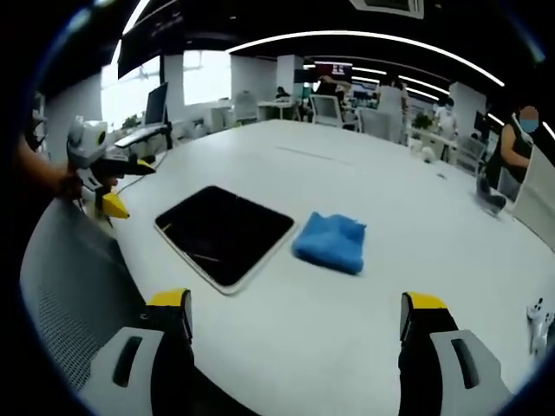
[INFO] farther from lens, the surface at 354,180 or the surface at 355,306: the surface at 354,180
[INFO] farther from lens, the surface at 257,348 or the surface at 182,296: the surface at 257,348
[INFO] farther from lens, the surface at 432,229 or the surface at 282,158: the surface at 282,158
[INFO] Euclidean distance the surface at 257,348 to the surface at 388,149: 0.906 m
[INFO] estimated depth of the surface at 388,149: 0.752 m
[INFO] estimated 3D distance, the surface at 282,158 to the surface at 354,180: 0.231 m
